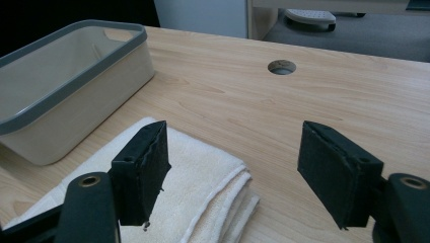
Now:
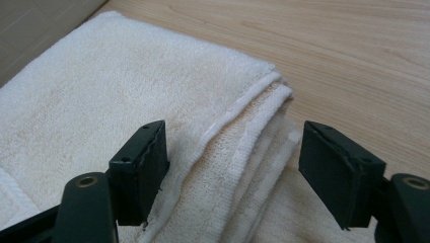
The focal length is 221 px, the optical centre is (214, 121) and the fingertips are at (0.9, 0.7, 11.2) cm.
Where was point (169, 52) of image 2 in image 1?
[187, 150]
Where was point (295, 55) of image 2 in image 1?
[260, 144]
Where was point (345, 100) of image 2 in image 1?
[288, 176]
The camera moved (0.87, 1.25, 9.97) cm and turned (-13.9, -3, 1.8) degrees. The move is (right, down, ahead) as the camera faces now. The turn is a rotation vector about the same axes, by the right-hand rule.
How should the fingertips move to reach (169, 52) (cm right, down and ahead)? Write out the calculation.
Match in image 1: (187, 150)
Lens distortion: small
Corrected for the turn = (187, 150) rotated by (13.9, 3, -1.8) degrees = (199, 97)
Disparity in y = 97 − 52 = 45 px
Pixels from centre = 97 − 121 = -24 px
Depth = (focal length × move down − pixels from centre × move ahead) / disparity = (221 × 1.25 − (-24) × 9.97) / 45 = (276.25 − (-239.28)) / 45 = 515.53 / 45 = 11.5 cm
Right of the camera = (x − centre x) × depth / focal length = (169 − 214) × 11.5 / 221 = -2.3 cm
Down from the camera = (y − centre y) × depth / focal length = (52 − 121) × 11.5 / 221 = -3.6 cm
From the fingertips = (right, down, depth) − fingertips = (-2.3, -3.6, 11.5) − (0.9, 0.7, 11.2) = (-3.2, -4.3, 0.3) cm
Between the fingers? no
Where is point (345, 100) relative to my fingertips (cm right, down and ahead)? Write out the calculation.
Match in image 1: (288, 176)
Lens distortion: small
Corrected for the turn = (288, 176) rotated by (13.9, 3, -1.8) degrees = (300, 119)
Disparity in x = 300 − 345 = -45 px
Pixels from centre = 300 − 214 = 86 px
Depth = (focal length × move right − pixels from centre × move ahead) / disparity = (221 × 0.87 − 86 × 9.97) / (-45) = (192.27 − 857.42) / (-45) = -665.15 / (-45) = 14.8 cm
Right of the camera = (x − centre x) × depth / focal length = (345 − 214) × 14.8 / 221 = 8.8 cm
Down from the camera = (y − centre y) × depth / focal length = (100 − 121) × 14.8 / 221 = -1.4 cm
From the fingertips = (right, down, depth) − fingertips = (8.8, -1.4, 14.8) − (0.9, 0.7, 11.2) = (7.9, -2.1, 3.6) cm
Between the fingers? no
